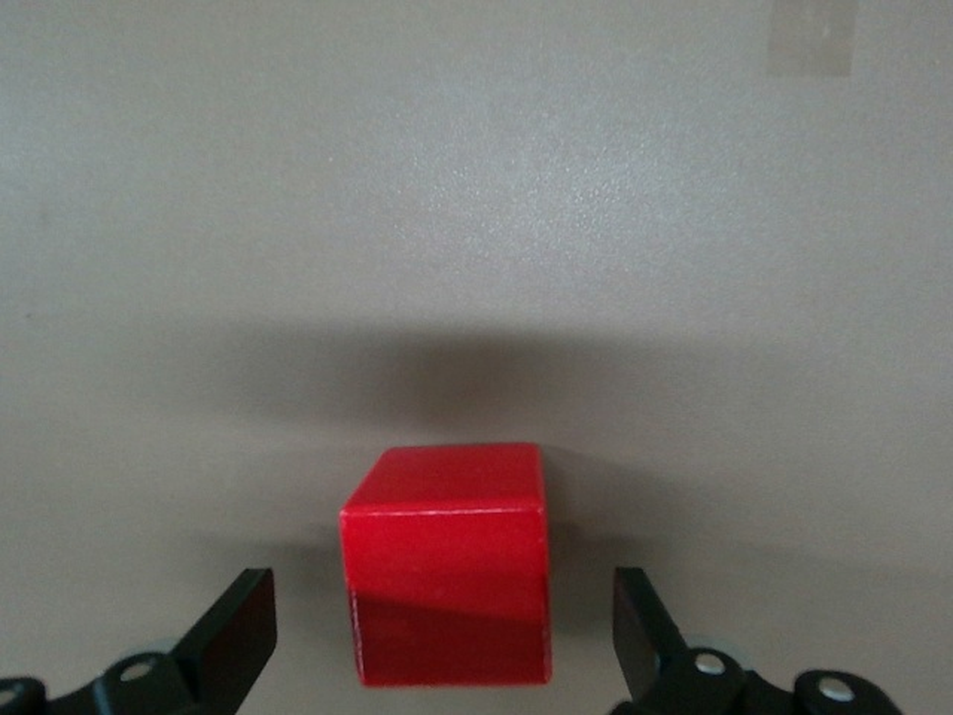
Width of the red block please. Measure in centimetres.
4.9

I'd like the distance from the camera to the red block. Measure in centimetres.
13.7

